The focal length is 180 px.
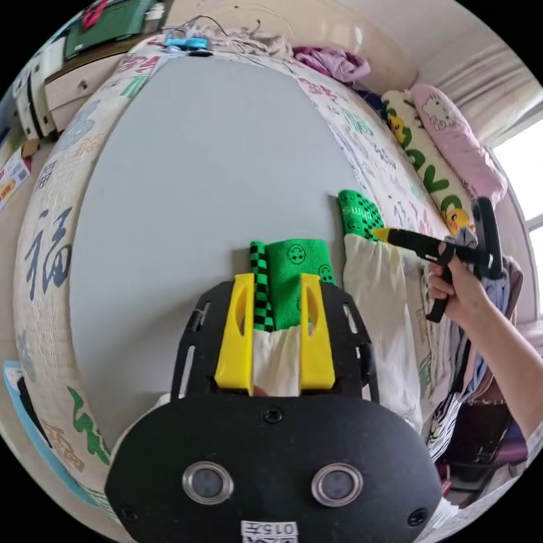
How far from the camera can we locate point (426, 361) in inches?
12.35

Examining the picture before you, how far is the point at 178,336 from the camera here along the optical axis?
16.2 cm

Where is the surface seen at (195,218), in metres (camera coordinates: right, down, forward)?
(-0.091, -0.063, 0.202)

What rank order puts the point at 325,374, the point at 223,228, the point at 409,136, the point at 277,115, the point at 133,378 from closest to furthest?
the point at 325,374, the point at 133,378, the point at 223,228, the point at 277,115, the point at 409,136

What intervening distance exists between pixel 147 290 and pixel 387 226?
459 mm

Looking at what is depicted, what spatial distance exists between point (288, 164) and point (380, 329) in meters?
0.322

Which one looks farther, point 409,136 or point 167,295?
point 409,136

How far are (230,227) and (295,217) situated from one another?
98 mm

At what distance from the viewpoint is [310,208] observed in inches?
10.87

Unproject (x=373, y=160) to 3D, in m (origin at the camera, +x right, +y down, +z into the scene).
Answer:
(0.319, -0.350, 0.458)

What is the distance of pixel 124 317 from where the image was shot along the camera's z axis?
0.146m

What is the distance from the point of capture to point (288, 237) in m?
0.243

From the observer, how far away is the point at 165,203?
19.2 cm

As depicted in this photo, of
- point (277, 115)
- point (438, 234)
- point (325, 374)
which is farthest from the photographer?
point (438, 234)

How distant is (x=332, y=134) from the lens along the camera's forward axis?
39.9 centimetres

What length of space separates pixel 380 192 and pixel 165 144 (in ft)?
1.610

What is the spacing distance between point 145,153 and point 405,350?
1.810 feet

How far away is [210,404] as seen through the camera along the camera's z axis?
4.8cm

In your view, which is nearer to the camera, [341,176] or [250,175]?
[250,175]

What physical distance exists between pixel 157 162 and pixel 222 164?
0.313 feet

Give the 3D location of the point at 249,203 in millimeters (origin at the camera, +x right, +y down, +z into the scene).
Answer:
(-30, -91, 235)

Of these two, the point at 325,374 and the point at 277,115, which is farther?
the point at 277,115

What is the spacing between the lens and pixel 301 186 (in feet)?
0.926
